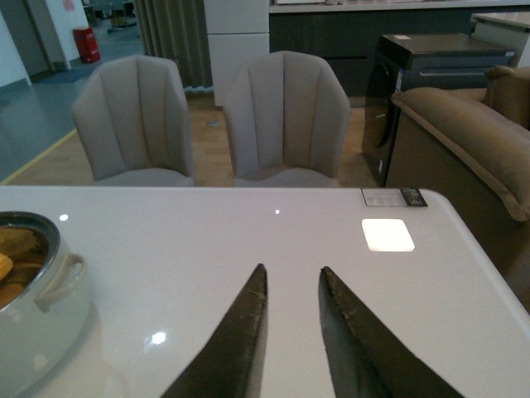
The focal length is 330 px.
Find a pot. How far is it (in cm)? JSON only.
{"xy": [37, 323], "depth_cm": 36.9}
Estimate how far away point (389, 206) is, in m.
0.743
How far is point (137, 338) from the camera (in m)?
0.467
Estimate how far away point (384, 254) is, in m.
0.618
